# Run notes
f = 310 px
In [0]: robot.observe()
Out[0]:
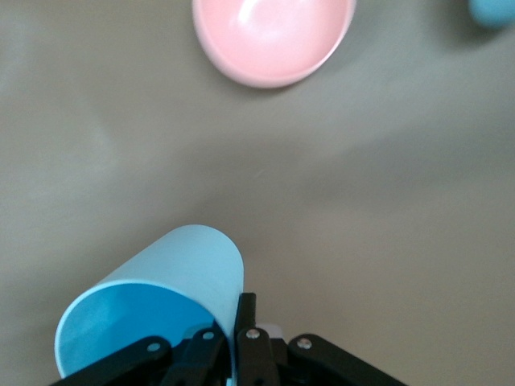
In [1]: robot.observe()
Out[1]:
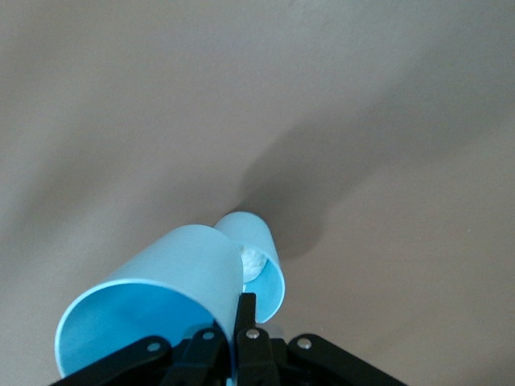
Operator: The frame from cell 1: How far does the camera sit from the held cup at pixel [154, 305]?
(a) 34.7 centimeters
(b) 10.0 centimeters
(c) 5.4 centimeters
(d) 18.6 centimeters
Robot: d
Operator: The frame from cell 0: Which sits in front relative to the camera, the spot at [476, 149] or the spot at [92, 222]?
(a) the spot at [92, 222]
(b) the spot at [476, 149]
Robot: b
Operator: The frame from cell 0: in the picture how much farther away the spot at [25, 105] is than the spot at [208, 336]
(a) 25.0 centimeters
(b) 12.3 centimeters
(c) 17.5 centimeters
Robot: a
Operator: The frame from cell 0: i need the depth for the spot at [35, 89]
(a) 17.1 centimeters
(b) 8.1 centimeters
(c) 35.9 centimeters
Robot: c
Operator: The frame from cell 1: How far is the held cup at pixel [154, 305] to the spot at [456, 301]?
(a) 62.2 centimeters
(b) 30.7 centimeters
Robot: b
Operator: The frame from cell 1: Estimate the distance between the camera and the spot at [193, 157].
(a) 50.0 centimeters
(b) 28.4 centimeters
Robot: b
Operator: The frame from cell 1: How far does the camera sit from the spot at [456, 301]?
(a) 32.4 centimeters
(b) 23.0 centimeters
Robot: a
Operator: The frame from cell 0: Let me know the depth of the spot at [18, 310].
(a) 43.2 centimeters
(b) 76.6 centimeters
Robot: a
